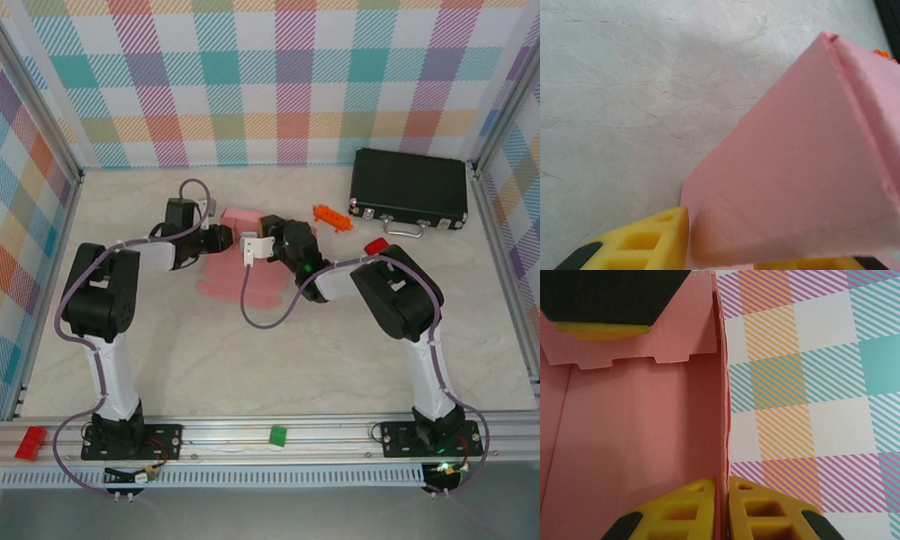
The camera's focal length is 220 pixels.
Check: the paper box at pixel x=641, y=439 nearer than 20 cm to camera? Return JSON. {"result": true}
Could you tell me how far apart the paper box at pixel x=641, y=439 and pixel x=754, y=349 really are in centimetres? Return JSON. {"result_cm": 30.8}
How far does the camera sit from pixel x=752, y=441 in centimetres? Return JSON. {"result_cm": 37.6}
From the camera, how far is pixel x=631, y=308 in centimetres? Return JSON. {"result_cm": 8.4}
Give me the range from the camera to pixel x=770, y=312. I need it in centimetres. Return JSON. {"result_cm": 38.0}
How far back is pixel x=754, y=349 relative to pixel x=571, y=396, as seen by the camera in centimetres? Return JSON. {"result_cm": 26.1}
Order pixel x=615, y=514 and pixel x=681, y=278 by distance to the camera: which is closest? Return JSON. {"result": "pixel x=681, y=278"}
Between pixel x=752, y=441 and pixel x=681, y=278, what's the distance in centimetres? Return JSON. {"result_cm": 32.2}
